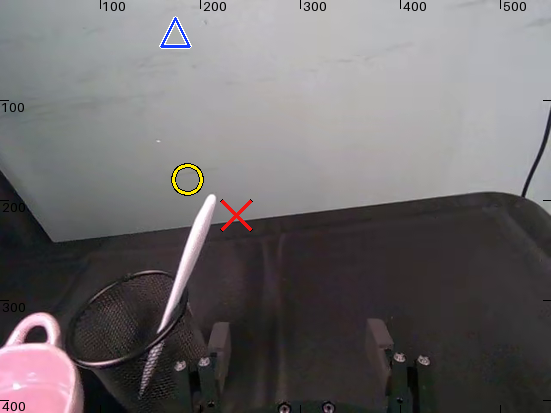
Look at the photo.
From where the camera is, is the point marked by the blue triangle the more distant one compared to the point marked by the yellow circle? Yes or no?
no

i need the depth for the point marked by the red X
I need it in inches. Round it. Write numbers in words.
thirty-four inches

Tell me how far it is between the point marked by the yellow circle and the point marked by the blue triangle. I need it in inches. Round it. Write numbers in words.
thirteen inches

